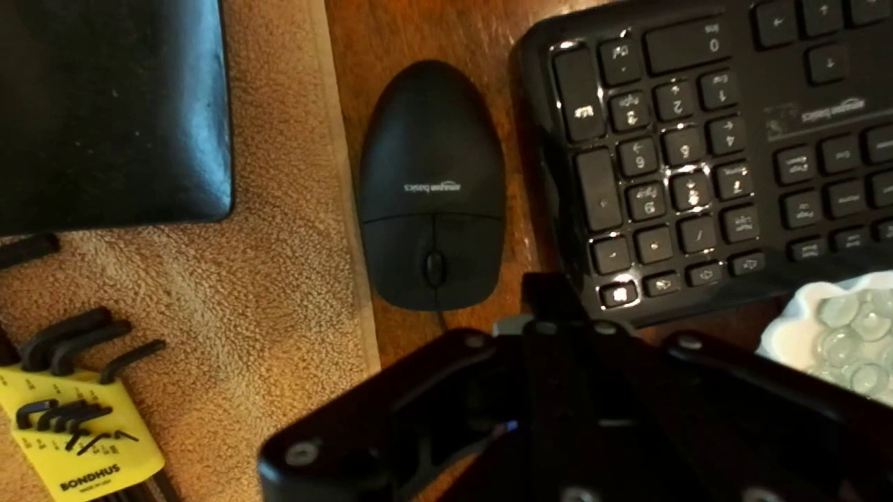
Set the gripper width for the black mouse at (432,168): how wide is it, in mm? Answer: 59 millimeters
